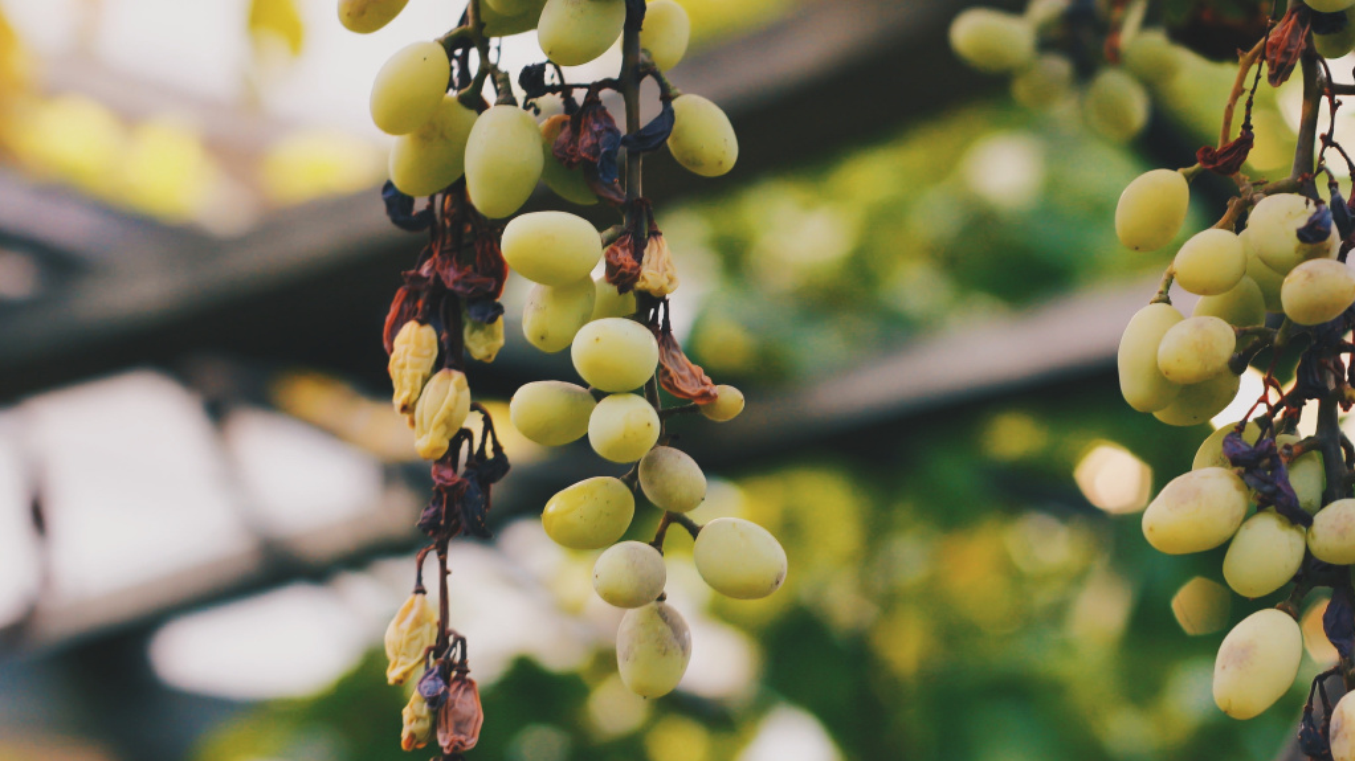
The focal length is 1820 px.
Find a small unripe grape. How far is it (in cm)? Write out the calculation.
Position in the image: (1256, 663)
Endpoints: (1228, 715), (1285, 613)
Size in pixels = sqrt((1285 - 1228)^2 + (715 - 613)^2) = 117 px
Actual size: about 2.2 cm
Depth = focal length * actual size / size in pixels = 1820 * 2.2 / 117 = 34.2 cm
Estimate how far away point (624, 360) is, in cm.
34.2
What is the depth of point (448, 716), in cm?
35.0
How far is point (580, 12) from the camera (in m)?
0.354
